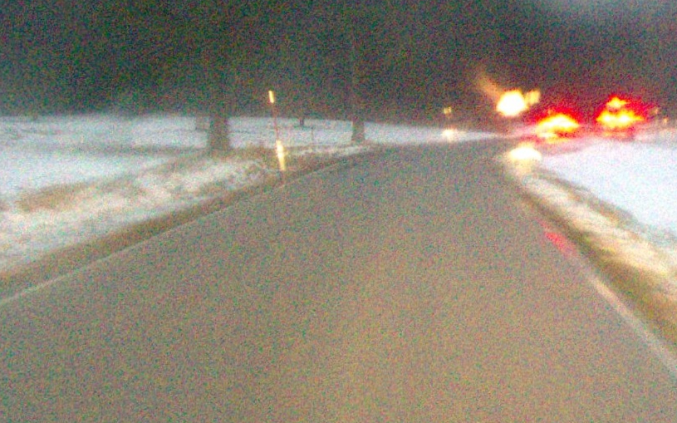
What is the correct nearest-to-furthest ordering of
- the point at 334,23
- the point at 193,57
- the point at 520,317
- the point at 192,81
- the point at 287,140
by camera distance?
the point at 520,317, the point at 287,140, the point at 193,57, the point at 192,81, the point at 334,23

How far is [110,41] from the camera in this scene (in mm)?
42318

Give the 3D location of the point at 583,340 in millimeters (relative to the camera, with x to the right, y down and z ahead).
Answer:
(1700, 858, 9286)

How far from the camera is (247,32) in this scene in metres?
45.2

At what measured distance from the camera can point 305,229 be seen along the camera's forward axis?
17.6m

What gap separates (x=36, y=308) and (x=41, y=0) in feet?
116

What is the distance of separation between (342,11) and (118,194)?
51.3 meters

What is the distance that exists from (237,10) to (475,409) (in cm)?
3938

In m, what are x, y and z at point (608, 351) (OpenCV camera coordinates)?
(1.80, 0.90, 8.89)

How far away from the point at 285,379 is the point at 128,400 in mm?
1000

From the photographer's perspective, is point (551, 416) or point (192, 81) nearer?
point (551, 416)

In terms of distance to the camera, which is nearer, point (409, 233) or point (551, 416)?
point (551, 416)

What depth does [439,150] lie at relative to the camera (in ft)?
186

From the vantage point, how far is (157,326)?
10.0 meters

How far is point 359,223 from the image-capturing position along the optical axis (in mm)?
18131

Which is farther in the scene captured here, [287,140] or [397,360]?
[287,140]

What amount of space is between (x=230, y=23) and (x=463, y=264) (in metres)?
33.1

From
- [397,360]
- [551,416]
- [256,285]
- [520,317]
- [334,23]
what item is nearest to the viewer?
[551,416]

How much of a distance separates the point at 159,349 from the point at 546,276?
4.91 metres

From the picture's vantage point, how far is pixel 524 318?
33.6 ft

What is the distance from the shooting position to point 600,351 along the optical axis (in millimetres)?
8869

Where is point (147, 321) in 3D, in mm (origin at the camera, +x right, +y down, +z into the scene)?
(-1408, 769, 10196)

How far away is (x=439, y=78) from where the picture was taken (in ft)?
185
